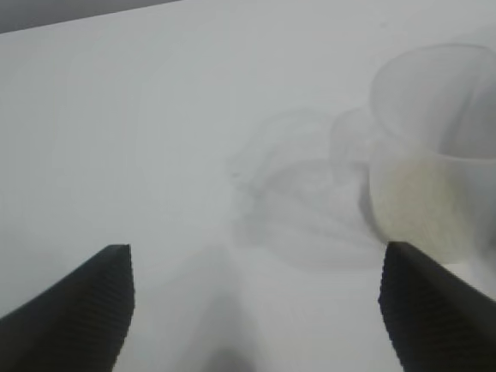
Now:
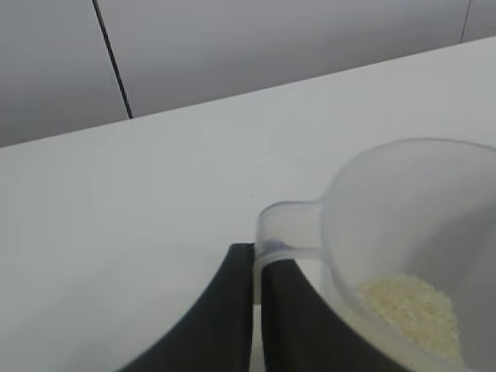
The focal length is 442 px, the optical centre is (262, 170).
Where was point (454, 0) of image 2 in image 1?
out of view
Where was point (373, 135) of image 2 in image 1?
[458, 2]
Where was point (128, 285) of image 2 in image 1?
[229, 106]
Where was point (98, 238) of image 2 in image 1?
[204, 74]
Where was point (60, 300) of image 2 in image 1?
[177, 112]
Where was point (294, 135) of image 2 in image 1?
[379, 1]
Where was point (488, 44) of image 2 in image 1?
out of view
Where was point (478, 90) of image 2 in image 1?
out of view
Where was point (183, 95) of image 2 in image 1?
out of view
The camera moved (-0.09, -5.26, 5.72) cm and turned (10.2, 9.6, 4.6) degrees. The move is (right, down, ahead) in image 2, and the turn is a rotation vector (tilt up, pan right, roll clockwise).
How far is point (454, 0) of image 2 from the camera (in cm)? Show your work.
Match in image 1: out of view, so can't triangulate
Depth by eye ≈ 47.5 cm
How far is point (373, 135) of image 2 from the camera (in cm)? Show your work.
Match in image 1: (458, 2)
Lens distortion: small
Without the rotation = (458, 2) rotated by (-10.2, -9.6, -4.6) degrees = (358, 83)
Disparity in y = 83 - 135 = -52 px
Pixels from centre = 83 - 170 = -87 px
Depth = (focal length · move down - pixels from centre · move ahead) / disparity = (442 · (-5.26) - (-87) · 5.72) / (-52) = (-2324.92 - (-497.64)) / (-52) = -1827.28 / (-52) = 35.1 cm
